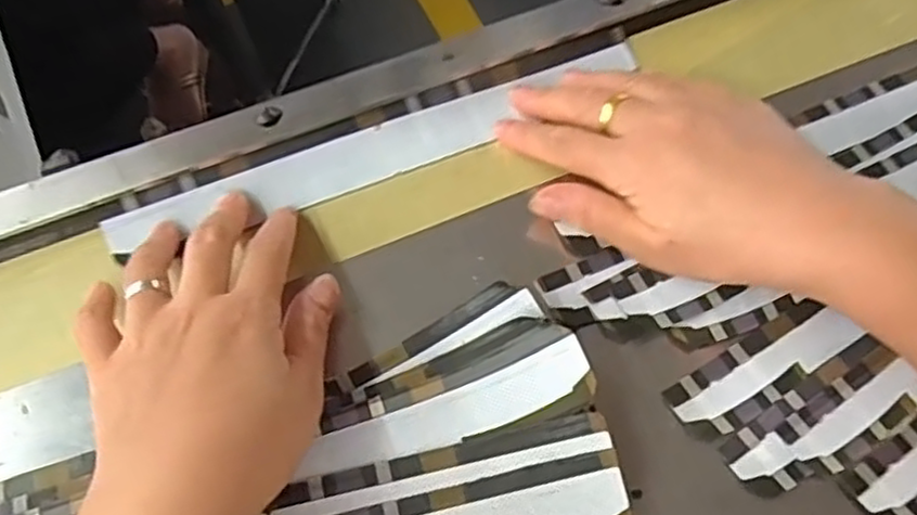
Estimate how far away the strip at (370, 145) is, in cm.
35.2
